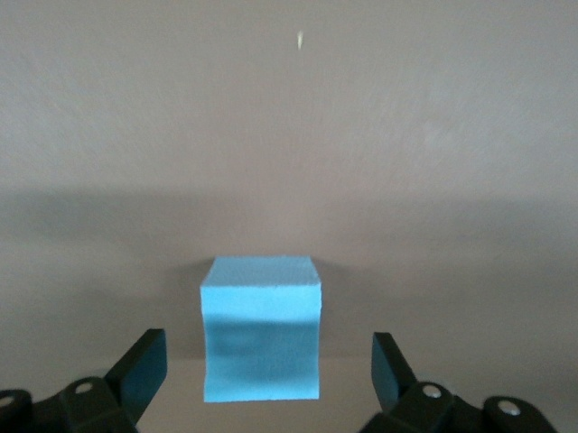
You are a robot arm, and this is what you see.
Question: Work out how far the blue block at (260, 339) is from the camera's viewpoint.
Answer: 16.3 centimeters.

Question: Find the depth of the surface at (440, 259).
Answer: 21.9 centimeters.

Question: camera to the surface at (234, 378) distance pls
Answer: 16.6 centimeters.

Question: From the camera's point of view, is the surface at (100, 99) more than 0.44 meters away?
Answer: No.

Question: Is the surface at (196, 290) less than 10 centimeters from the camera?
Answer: No.

